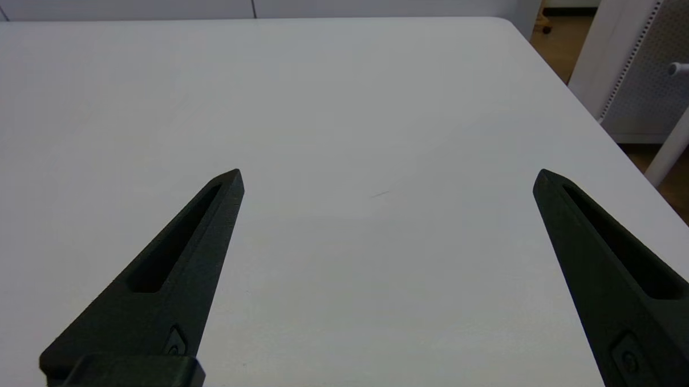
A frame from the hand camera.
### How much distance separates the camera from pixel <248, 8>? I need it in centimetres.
approximately 62.9 cm

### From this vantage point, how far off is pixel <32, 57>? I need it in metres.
approximately 0.527 m

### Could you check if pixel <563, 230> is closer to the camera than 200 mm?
yes

